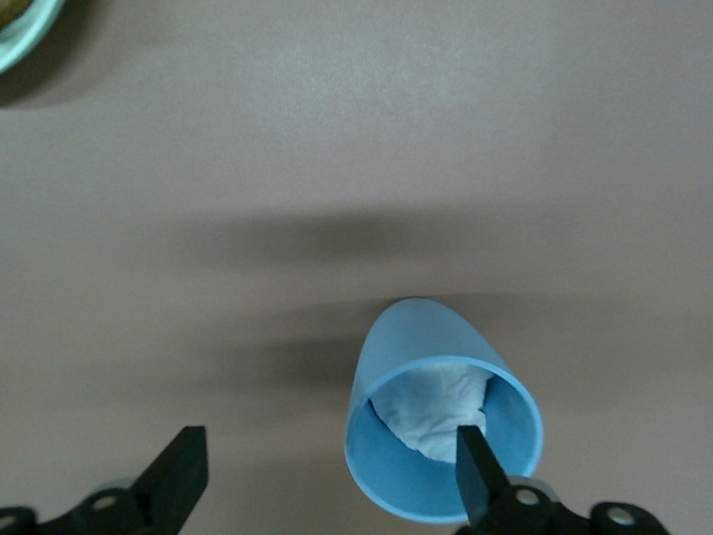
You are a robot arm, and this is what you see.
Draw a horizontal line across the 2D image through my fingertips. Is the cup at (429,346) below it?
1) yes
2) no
2
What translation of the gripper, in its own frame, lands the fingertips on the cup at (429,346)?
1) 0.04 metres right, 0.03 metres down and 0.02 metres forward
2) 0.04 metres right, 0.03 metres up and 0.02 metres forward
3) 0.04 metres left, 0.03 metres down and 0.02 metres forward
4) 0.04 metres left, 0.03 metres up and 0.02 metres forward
2
